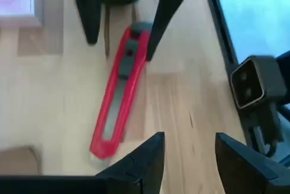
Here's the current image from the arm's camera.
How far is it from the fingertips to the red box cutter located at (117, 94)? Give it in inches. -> 5 in.
